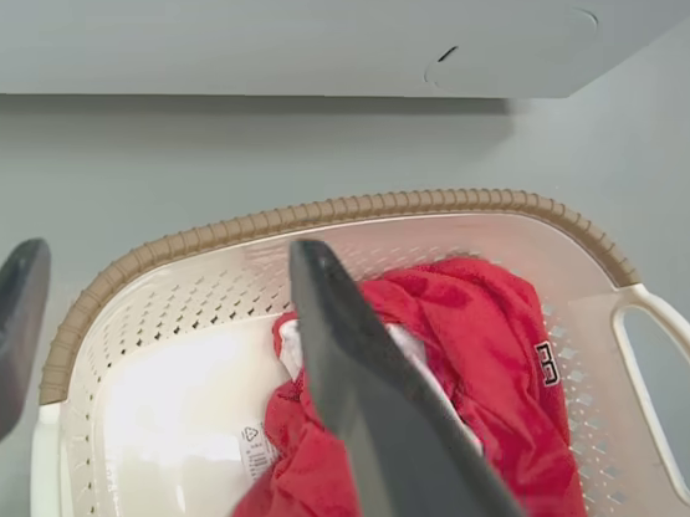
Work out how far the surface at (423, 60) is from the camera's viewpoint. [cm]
43 cm.
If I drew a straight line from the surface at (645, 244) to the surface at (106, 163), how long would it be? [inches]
21 in.
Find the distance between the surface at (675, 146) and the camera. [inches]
29 in.
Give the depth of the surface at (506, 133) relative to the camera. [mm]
626 mm.
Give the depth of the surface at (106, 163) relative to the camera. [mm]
418 mm.
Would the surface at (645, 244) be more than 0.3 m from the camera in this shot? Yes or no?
Yes.
